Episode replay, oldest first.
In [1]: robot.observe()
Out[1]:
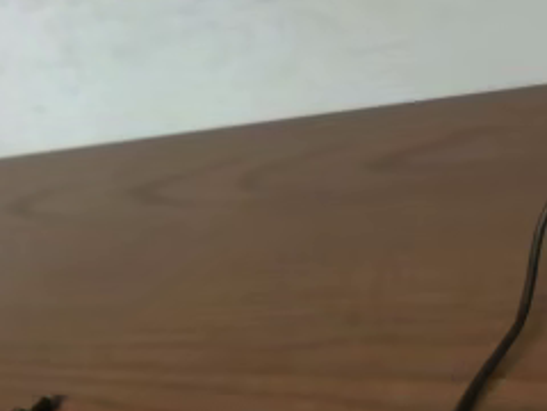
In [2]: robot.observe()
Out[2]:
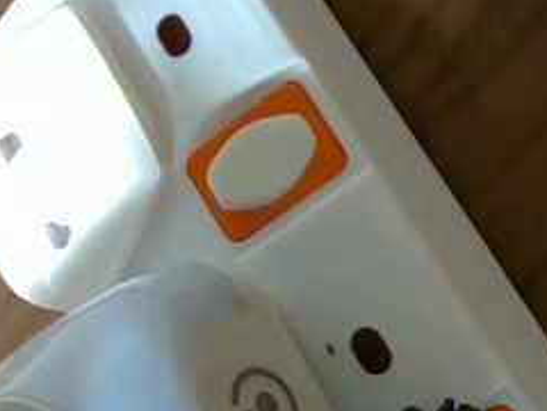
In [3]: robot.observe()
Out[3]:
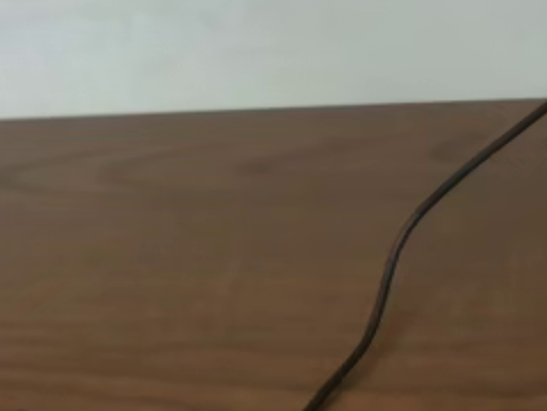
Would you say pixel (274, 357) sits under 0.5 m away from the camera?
yes
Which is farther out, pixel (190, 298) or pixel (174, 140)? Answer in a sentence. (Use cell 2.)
The farther one is pixel (174, 140).
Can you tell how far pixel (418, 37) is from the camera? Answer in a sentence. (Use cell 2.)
That's 0.120 m.
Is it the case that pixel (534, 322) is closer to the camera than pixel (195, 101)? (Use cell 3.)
yes
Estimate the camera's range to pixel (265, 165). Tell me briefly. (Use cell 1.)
Close to 0.591 m.
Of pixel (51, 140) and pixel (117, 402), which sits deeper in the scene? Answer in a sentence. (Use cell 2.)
Pixel (51, 140) is deeper.
